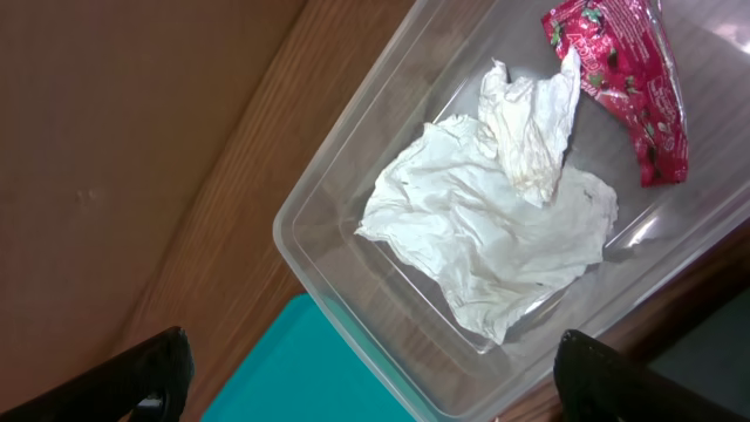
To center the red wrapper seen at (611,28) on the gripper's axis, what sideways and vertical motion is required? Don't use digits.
Right by fifteen centimetres and up by eight centimetres
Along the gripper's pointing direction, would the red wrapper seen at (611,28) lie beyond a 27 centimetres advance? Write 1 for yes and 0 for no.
0
